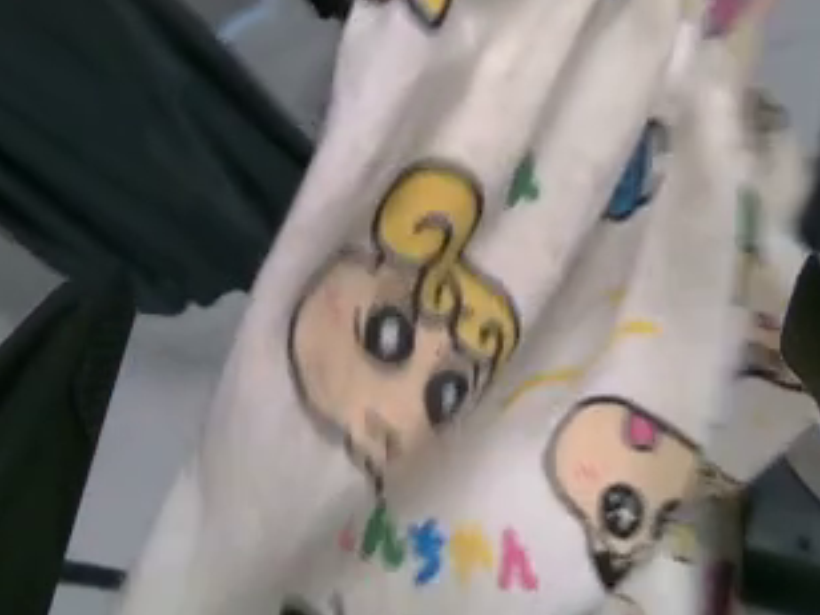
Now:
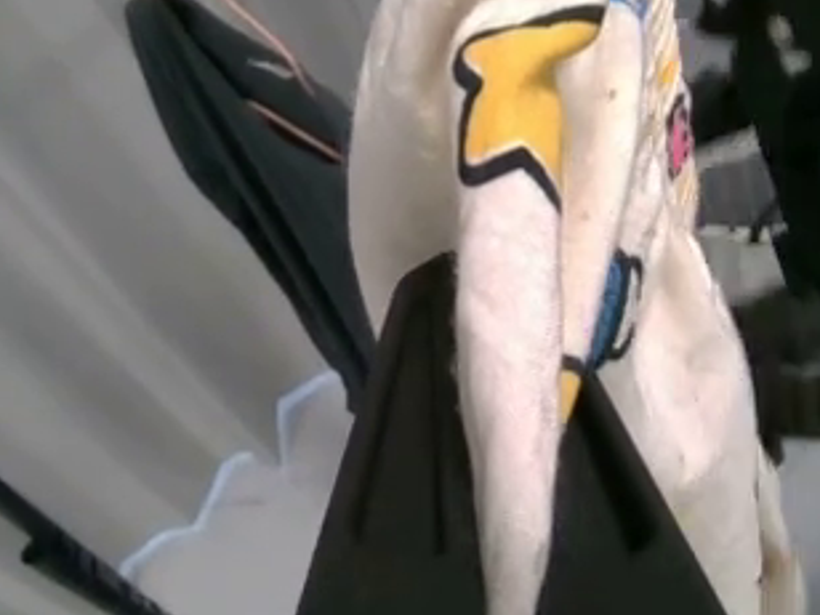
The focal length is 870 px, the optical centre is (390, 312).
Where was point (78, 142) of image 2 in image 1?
out of view
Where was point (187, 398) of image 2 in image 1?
out of view
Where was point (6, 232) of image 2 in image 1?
out of view
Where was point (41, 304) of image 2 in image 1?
out of view
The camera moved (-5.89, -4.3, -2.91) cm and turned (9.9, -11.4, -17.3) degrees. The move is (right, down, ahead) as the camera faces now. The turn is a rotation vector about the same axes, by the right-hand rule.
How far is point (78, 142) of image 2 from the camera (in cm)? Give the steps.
Match in image 1: out of view, so can't triangulate
Depth ≈ 120.6 cm
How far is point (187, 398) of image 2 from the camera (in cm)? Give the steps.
Match in image 1: out of view, so can't triangulate
Depth ≈ 151.6 cm
